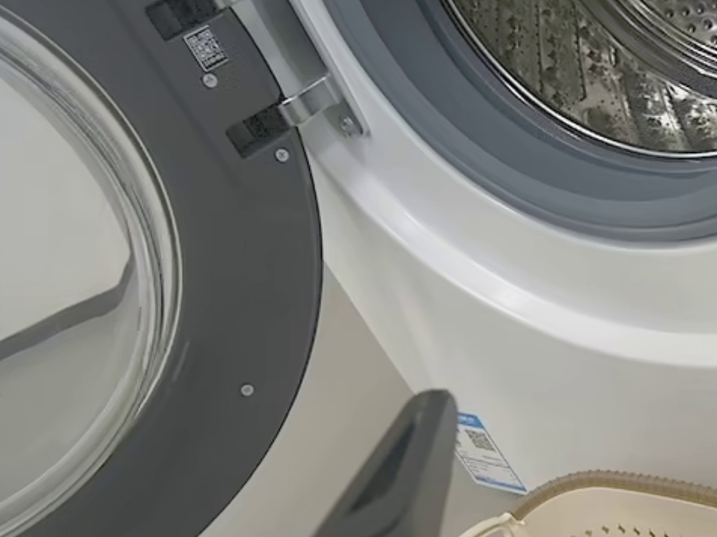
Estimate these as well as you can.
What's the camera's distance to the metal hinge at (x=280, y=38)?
~49.3 cm
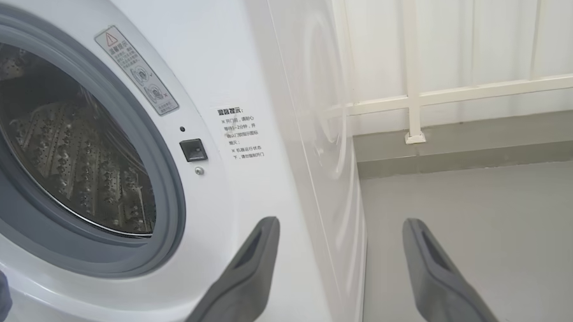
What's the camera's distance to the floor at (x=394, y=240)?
~80.3 cm
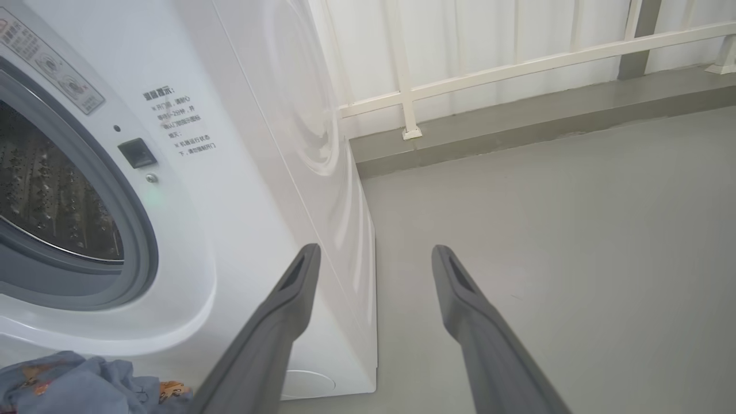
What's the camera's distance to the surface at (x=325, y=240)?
~33.7 cm
